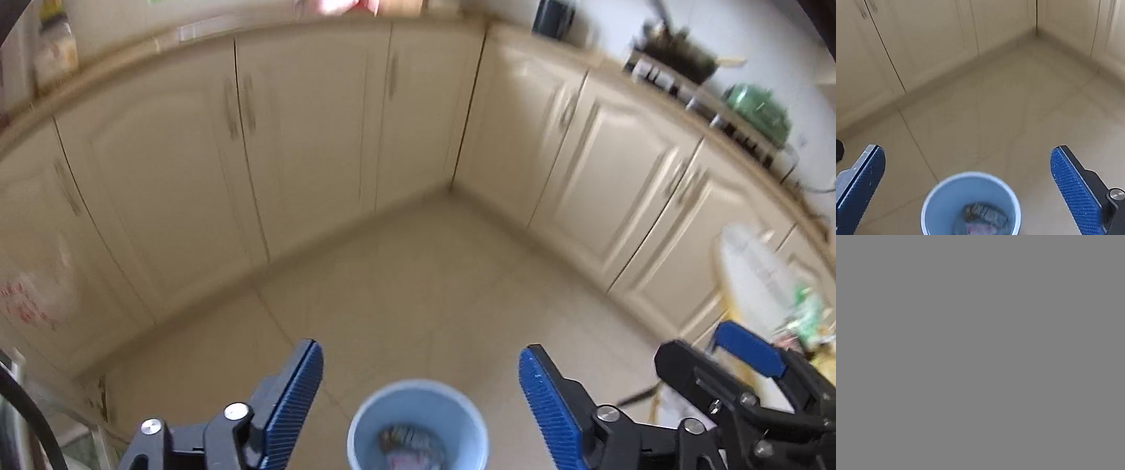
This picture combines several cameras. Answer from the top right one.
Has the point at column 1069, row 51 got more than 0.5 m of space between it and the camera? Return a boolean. True
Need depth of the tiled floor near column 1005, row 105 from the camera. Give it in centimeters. Close to 96.0 cm.
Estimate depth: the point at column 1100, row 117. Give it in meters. Around 0.843 m.
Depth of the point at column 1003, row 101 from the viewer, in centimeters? The camera is 97.7 cm from the point at column 1003, row 101.
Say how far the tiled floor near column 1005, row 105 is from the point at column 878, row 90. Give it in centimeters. Around 54.4 cm.
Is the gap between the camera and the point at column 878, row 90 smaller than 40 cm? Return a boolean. False
